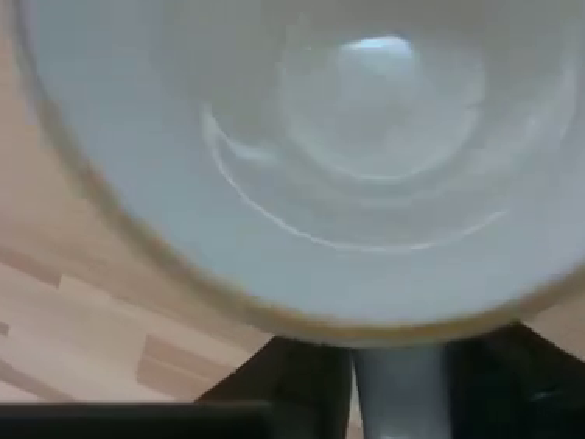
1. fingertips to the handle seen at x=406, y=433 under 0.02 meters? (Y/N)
N
